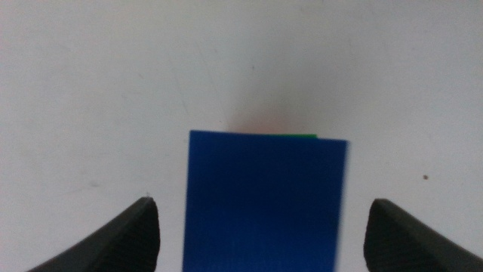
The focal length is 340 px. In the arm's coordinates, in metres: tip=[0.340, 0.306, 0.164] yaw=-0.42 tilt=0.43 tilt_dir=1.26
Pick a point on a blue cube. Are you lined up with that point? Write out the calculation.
Blue cube: pixel (263, 200)
Where the gripper would land: (260, 210)
Offset right in the picture ≈ 0.002 m
Offset up in the picture ≈ 0.004 m
Picture right, in the arm's axes = (cos(yaw), sin(yaw)) = (cos(-0.42), sin(-0.42)) = (0.913, -0.408)
Picture up, in the arm's axes = (-sin(yaw), cos(yaw)) = (0.408, 0.913)
Move = offset right × picture right + offset up × picture up = 0.002 × (0.913, -0.408) + 0.004 × (0.408, 0.913) = (0.003, 0.003) m
New position = tip + move = (0.340, 0.306) + (0.003, 0.003) = (0.343, 0.309) m
Distance to move = √(0.003² + 0.003²) = 0.004 m
Lined up (within 0.02 m)? 0.004 < 0.02, so yes
